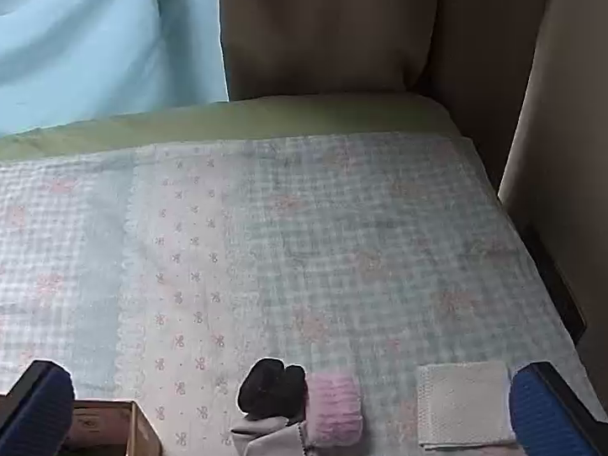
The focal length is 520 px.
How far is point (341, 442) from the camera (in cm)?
47.7
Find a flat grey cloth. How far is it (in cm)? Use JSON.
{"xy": [272, 449], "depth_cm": 48.6}
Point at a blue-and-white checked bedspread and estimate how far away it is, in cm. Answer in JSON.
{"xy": [288, 235], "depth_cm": 69.5}
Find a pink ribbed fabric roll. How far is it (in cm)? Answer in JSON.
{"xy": [335, 416], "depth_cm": 47.8}
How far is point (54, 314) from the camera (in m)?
0.617
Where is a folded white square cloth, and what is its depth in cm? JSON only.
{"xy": [462, 405], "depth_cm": 50.8}
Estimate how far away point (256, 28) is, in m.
0.852
